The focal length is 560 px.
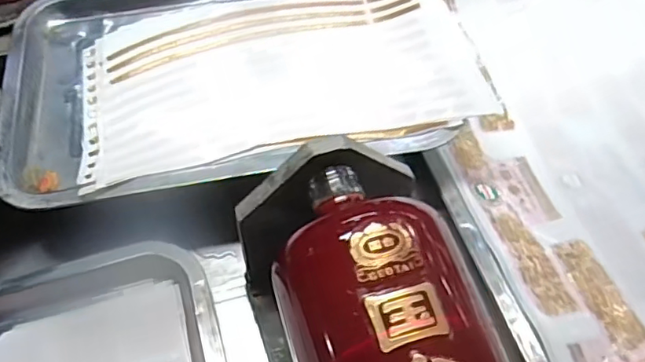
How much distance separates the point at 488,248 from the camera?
37.0cm

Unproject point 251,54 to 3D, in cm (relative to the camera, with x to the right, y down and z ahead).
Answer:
(-5.4, -9.6, 42.5)

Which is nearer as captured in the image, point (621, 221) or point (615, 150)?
point (621, 221)

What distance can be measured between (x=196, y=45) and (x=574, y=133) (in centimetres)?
30.1

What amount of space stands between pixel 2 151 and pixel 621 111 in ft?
1.512

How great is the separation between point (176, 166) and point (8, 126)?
0.415ft

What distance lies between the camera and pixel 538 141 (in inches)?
17.49

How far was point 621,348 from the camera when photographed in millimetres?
342

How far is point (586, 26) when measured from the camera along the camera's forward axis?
1.705 feet

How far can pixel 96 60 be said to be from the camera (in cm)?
41.8

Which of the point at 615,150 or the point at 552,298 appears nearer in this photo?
the point at 552,298

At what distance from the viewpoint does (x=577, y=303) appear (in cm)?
35.7

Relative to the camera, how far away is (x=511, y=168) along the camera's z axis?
42.7 cm

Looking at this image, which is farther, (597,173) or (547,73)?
(547,73)

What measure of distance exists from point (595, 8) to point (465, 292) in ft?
1.287

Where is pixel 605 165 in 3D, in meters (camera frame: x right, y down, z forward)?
(0.208, -0.011, 0.433)

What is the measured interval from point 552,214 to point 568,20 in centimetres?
21.5

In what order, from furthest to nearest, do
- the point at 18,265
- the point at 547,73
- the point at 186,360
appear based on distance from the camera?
the point at 547,73 > the point at 18,265 > the point at 186,360

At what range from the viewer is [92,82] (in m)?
0.407

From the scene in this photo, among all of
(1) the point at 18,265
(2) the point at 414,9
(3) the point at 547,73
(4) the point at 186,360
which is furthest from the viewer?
(3) the point at 547,73

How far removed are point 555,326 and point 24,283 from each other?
32.7 centimetres

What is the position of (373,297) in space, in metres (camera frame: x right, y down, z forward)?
(0.019, 0.044, 0.215)

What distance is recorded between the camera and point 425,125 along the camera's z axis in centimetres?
36.8
